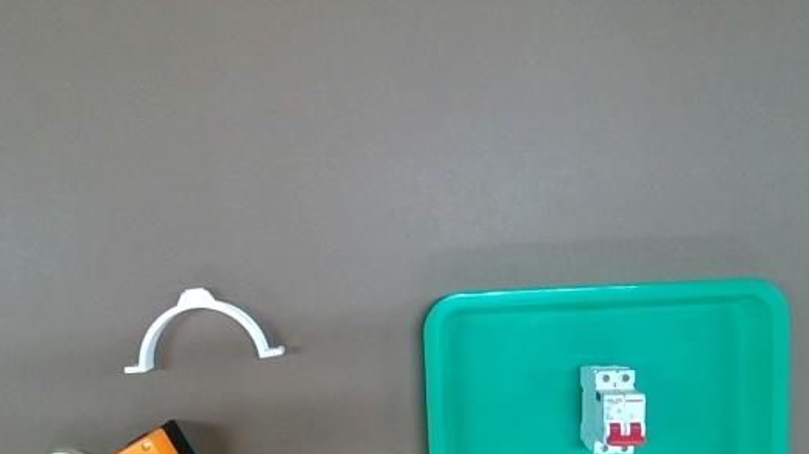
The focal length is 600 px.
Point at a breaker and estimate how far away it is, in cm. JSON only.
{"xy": [613, 406], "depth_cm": 51.7}
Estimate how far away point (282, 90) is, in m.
0.56
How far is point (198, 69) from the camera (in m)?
0.56
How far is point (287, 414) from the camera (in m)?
0.59
